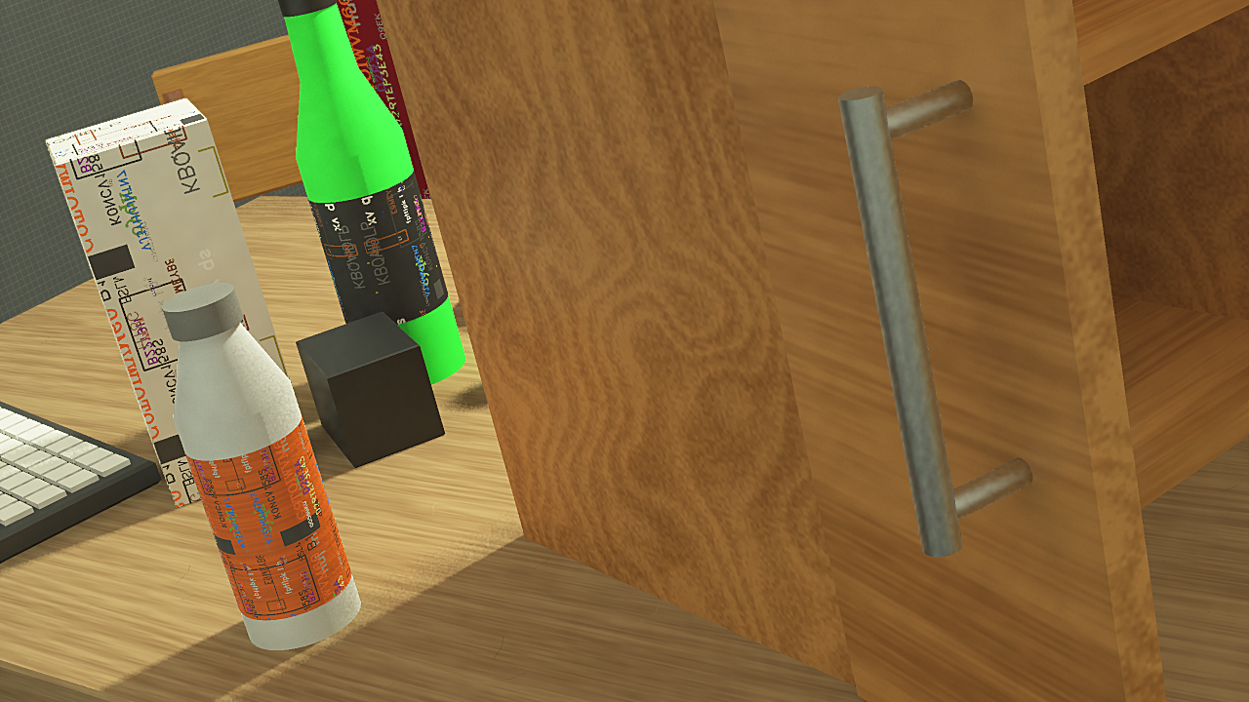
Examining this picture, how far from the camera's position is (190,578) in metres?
0.86

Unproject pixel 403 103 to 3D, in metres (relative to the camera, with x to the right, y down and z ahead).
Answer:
(-0.187, -0.209, 1.541)

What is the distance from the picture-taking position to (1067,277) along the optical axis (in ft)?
1.48

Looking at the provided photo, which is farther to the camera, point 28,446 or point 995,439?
point 28,446

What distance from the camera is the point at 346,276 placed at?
3.282ft

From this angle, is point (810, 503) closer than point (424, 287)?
Yes

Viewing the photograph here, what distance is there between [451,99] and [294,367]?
422mm

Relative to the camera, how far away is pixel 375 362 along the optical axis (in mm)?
925

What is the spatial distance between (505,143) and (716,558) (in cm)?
17.7

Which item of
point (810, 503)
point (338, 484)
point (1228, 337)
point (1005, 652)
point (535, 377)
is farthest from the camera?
point (338, 484)

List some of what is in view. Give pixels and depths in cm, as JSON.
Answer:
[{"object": "bottle", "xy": [257, 476], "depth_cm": 74.4}]

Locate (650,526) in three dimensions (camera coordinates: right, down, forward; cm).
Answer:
(1.0, 7.0, 72.5)

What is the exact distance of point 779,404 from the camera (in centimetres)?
62.0

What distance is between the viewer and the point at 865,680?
63.2 cm

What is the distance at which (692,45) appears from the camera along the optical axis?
578 mm

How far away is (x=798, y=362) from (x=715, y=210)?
59 millimetres

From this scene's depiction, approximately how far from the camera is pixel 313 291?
123.4 centimetres

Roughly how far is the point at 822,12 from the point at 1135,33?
217 millimetres
